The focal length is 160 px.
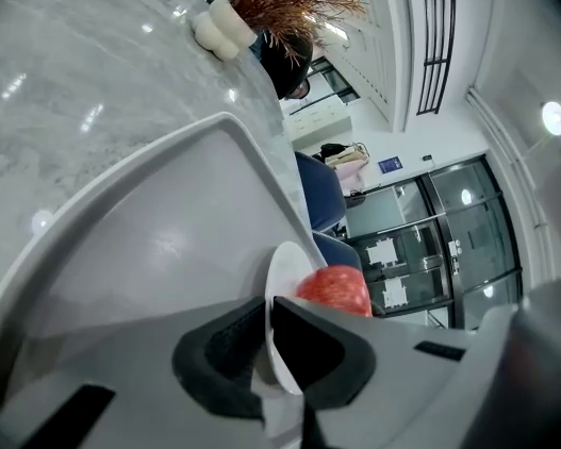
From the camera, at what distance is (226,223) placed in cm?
12.4

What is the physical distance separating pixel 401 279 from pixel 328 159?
269.2 centimetres

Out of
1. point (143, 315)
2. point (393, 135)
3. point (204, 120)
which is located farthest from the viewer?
point (393, 135)

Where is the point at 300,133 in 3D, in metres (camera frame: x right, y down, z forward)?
(0.476, -2.049, 3.335)

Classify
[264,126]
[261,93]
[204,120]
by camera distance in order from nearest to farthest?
[204,120]
[264,126]
[261,93]

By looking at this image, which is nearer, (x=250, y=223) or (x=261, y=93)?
(x=250, y=223)

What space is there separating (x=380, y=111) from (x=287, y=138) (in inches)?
163.99

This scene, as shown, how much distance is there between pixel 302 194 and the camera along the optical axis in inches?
16.15

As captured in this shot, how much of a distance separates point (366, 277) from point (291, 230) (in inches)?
132.91

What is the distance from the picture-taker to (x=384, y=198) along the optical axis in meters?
3.032

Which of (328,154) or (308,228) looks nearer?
(308,228)

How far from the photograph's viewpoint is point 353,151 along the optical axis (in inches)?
105.26

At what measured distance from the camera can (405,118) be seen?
2429 mm

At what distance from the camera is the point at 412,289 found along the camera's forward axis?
2.504 metres

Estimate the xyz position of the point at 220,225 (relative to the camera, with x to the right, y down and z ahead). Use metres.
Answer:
(-0.046, 0.000, 0.119)

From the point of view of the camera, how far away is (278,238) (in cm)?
19.1

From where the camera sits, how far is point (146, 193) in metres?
0.072

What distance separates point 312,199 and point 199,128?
24.18 inches

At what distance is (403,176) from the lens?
2.673m

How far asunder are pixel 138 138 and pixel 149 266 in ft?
0.287

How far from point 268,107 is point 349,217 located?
331.0 centimetres

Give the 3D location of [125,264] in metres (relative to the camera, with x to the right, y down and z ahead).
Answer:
(-0.073, 0.019, 0.056)

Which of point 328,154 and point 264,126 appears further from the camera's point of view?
point 328,154
